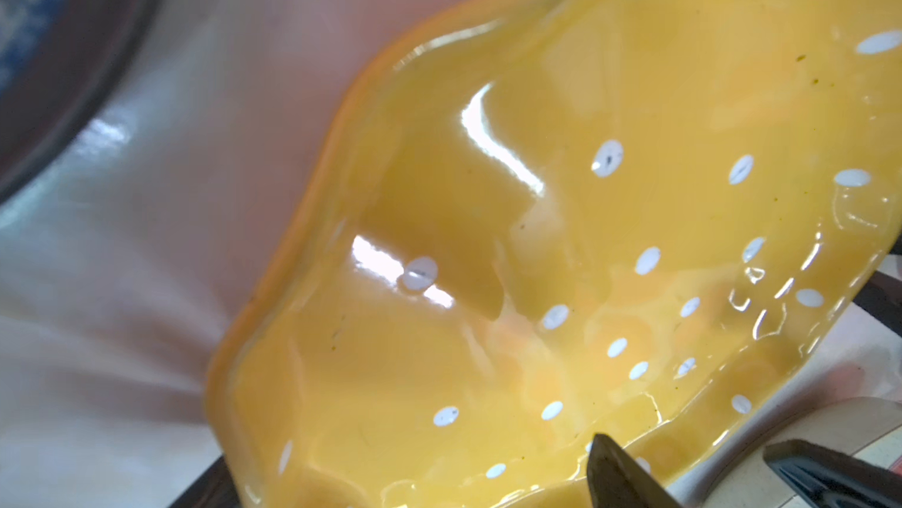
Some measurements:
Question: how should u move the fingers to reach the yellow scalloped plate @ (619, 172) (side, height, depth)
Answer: 4.6 centimeters right / 5.8 centimeters up / 2.4 centimeters forward.

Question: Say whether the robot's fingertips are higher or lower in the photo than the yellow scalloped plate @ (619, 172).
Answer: Lower.

